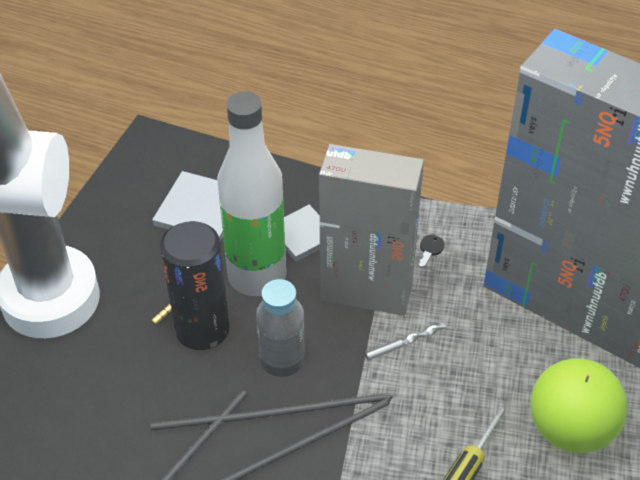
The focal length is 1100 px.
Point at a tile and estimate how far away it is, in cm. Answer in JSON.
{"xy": [191, 203], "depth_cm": 117.4}
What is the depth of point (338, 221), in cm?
100.3
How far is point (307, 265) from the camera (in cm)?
112.9
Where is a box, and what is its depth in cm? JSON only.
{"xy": [368, 228], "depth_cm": 100.0}
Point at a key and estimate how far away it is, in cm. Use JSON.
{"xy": [430, 247], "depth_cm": 113.9}
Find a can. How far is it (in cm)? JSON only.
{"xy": [195, 284], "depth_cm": 98.0}
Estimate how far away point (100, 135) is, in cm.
245.9
